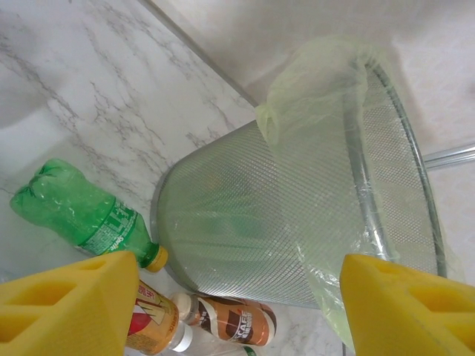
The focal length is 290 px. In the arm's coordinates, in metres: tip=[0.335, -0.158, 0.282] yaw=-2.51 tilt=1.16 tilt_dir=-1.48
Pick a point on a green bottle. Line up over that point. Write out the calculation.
Green bottle: at (84, 212)
Going straight down, the gripper lands at: (10, 282)
Error right in the picture ≈ 0.028 m
Error up in the picture ≈ 0.061 m
Picture right, in the arm's axes = (cos(yaw), sin(yaw)) = (cos(-2.51), sin(-2.51)) = (-0.807, -0.590)
Picture up, in the arm's axes = (-sin(yaw), cos(yaw)) = (0.590, -0.807)
Move = error right · picture right + error up · picture up = 0.028 · (-0.807, -0.590) + 0.061 · (0.590, -0.807) = (0.013, -0.066) m
New position = tip + move = (0.335, -0.158) + (0.013, -0.066) = (0.348, -0.224) m
Distance to move = √(0.013² + (-0.066)²) = 0.067 m
Lined up before moving (within 0.02 m)? 0.067 ≥ 0.02, so no
